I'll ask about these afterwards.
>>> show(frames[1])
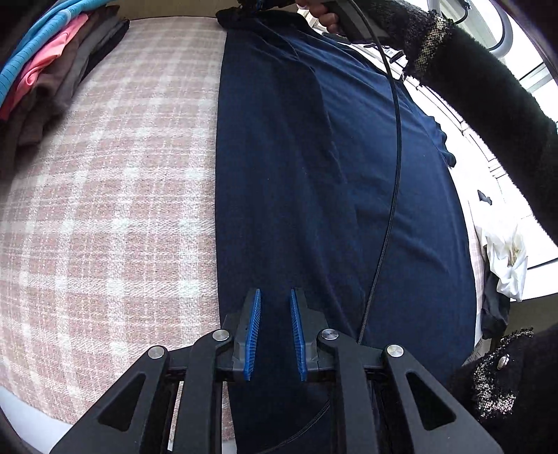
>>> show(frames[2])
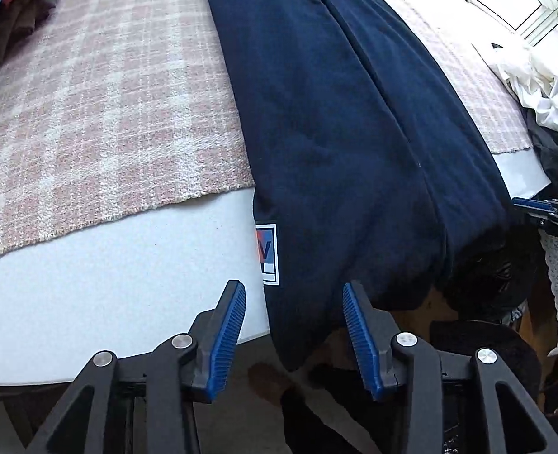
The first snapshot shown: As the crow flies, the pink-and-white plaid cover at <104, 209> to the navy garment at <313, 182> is 7 inches.
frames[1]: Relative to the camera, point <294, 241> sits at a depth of 6 inches.
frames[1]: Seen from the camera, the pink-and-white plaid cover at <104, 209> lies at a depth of 5 inches.
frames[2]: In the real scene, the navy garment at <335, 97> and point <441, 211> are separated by 5 inches, point to point.
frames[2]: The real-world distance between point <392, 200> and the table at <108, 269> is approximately 7 inches.
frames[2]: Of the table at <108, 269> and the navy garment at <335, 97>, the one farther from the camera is the navy garment.
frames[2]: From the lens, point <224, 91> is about 7 inches away.
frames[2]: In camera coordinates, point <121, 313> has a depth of 5 inches.
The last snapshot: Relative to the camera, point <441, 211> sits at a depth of 7 inches.
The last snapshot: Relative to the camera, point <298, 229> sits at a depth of 6 inches.
